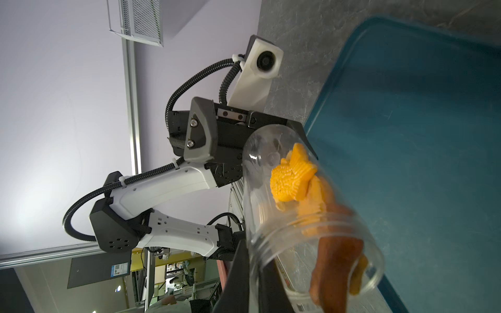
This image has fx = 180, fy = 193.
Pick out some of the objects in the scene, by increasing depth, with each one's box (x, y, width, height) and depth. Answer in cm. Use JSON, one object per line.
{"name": "blue tray", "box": [305, 17, 196, 296], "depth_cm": 18.7}
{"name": "white wire basket", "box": [107, 0, 56, 47], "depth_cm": 40.2}

